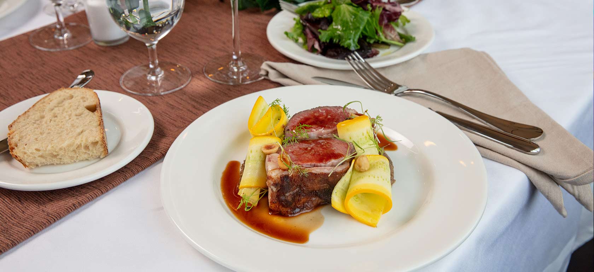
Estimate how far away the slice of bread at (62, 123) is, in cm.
75.9
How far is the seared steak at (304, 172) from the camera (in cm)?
71.2
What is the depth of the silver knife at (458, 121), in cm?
79.4
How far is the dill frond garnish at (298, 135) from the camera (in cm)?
73.7
